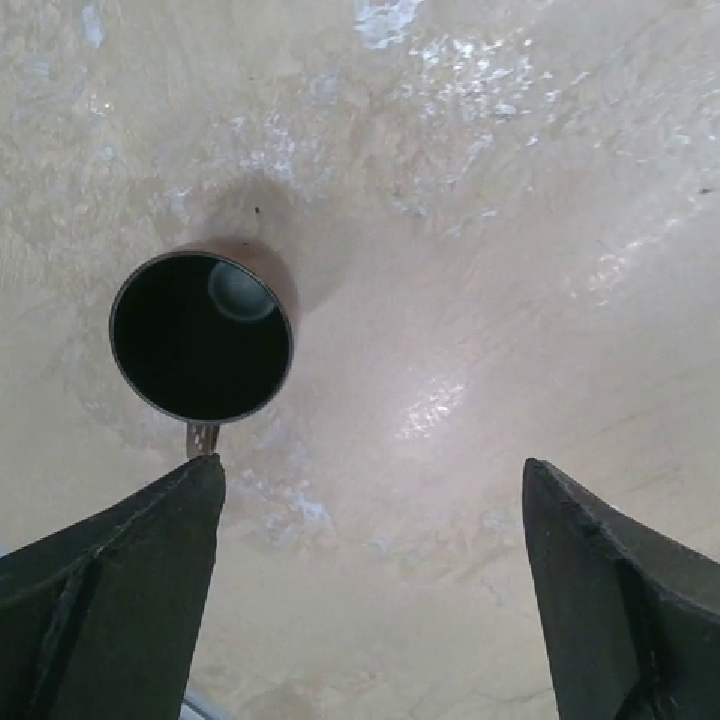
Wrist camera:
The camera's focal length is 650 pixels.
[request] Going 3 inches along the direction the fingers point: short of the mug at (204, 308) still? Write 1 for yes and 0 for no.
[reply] 1
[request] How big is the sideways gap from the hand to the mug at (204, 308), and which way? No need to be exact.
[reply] Left: 3 inches
